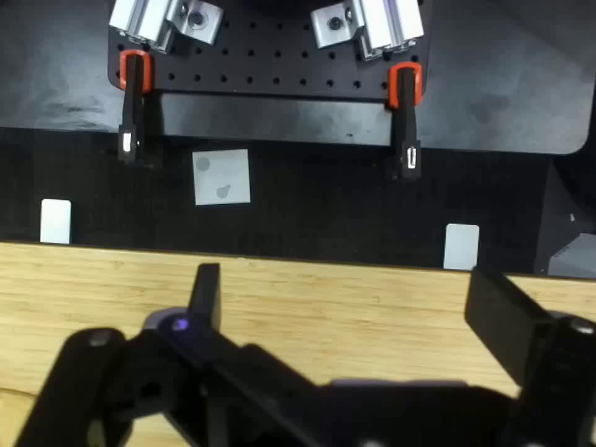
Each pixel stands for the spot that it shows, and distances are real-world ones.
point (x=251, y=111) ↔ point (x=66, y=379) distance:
384 mm
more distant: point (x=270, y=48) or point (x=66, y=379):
Point (x=270, y=48)
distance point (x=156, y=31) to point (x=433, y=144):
286 mm
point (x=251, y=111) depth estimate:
447 mm
